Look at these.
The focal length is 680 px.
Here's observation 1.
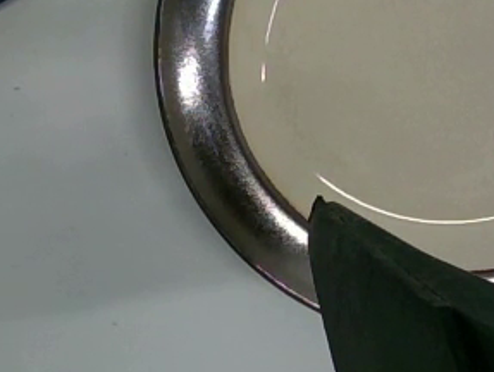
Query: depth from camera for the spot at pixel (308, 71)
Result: About 11.0 inches from the camera.
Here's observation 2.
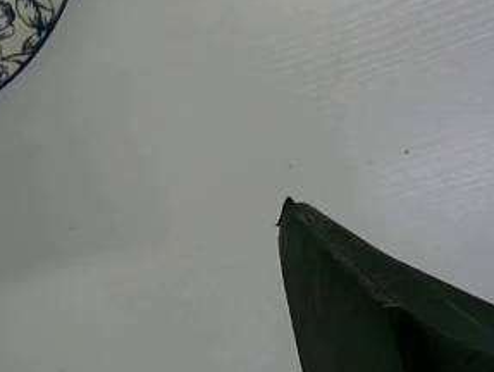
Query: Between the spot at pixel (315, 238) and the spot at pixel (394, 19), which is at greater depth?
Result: The spot at pixel (394, 19) sits farther back.
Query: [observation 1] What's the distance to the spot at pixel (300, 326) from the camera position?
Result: 12.6 inches.
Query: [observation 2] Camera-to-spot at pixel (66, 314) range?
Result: Its depth is about 14.6 inches.
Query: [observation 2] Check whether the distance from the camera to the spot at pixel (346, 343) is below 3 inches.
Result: No
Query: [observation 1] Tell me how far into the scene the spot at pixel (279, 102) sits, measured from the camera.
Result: About 11.3 inches.
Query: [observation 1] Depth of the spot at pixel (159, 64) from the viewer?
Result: Roughly 10.3 inches from the viewpoint.
